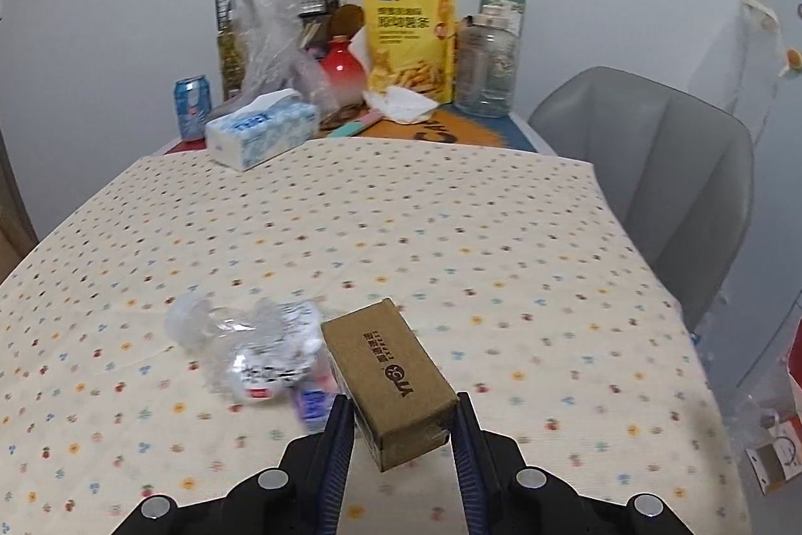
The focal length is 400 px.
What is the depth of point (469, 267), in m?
0.316
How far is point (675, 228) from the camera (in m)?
0.597
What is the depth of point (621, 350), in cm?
24.8
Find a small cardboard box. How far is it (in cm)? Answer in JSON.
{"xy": [404, 400], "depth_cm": 11.2}
